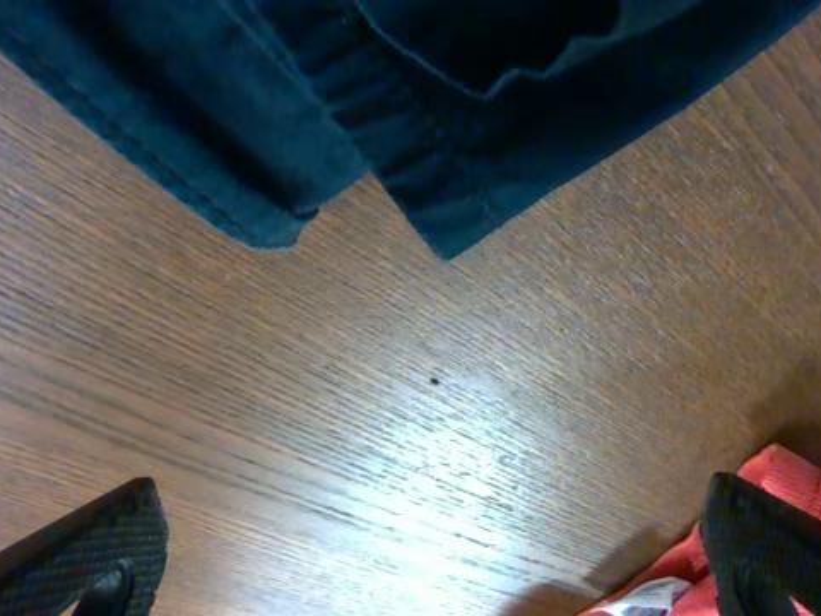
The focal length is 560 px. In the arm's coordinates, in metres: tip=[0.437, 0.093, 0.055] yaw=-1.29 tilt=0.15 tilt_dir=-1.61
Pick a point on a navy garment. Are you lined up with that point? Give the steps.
Navy garment: pixel (262, 100)
Spot straight below the gripper: (400, 320)
Offset right in the image ≈ -0.024 m
Offset up in the image ≈ 0.062 m
Image right, in the arm's axes = (cos(yaw), sin(yaw)) = (cos(-1.29), sin(-1.29)) = (0.277, -0.961)
Image up, in the arm's axes = (-sin(yaw), cos(yaw)) = (0.961, 0.277)
Move = offset right * image right + offset up * image up = -0.024 * (0.277, -0.961) + 0.062 * (0.961, 0.277) = (0.053, 0.040) m
New position = tip + move = (0.437, 0.093) + (0.053, 0.040) = (0.490, 0.133) m
Length of the move = sqrt(0.053^2 + 0.040^2) = 0.066 m
Lined up (within 0.02 m)? 0.066 >= 0.02, so no
